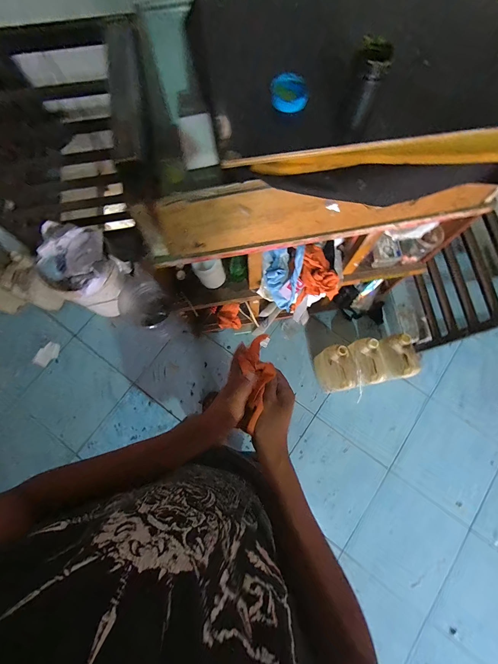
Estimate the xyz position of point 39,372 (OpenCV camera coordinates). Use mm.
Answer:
(-1030, 201, 1412)

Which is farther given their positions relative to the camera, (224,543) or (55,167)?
(55,167)

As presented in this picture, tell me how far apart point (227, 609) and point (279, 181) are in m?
0.58

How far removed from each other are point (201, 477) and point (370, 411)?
1128mm

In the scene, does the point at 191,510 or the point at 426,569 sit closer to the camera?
the point at 191,510

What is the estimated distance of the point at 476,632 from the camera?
113.0 cm

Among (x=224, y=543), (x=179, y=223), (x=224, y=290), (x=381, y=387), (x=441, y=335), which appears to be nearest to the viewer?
(x=224, y=543)

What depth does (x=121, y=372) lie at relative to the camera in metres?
1.41

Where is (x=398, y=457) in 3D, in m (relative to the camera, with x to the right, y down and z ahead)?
(0.674, 0.568, 1.297)

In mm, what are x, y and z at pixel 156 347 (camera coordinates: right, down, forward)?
(-447, 73, 1387)

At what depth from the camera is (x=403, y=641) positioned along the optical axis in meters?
1.14

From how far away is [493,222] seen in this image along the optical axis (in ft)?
3.00

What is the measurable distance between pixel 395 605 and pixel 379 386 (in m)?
0.88

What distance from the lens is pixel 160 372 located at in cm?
140.2

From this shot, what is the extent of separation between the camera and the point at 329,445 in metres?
1.31

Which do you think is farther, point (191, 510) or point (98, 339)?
point (98, 339)

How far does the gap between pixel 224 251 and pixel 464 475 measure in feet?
4.75

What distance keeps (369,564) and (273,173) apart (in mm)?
1519

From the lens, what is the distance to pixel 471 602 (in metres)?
1.16

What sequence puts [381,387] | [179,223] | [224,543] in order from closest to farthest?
1. [224,543]
2. [179,223]
3. [381,387]

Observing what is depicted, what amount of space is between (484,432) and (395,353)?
64.5 cm

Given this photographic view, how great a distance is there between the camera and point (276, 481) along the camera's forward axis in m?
0.38

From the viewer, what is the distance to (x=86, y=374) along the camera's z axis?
1412mm
